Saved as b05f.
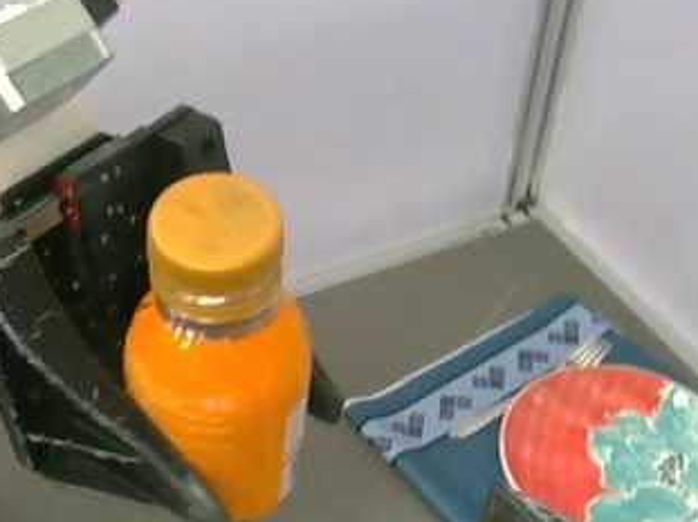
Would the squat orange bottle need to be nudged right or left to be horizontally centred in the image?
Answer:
Right.
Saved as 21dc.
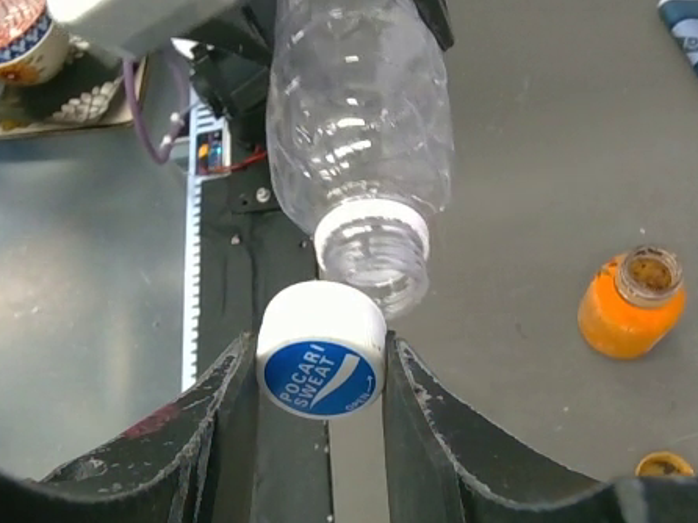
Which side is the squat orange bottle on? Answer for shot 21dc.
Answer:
Right.
